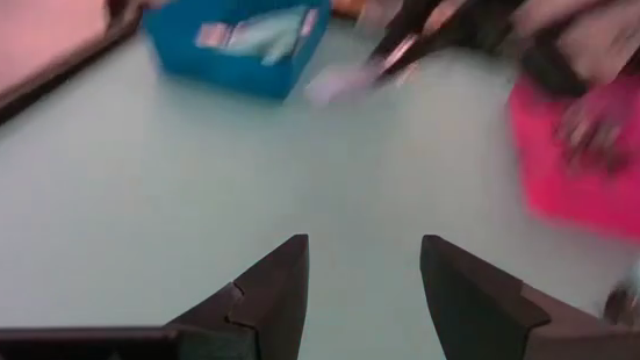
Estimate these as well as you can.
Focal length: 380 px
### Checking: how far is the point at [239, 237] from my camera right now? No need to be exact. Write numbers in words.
three hundred thirty-two millimetres

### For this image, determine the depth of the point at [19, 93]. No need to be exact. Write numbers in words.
four hundred millimetres

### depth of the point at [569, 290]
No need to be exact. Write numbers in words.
three hundred thirty-three millimetres

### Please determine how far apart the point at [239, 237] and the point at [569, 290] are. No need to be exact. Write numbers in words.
three hundred three millimetres

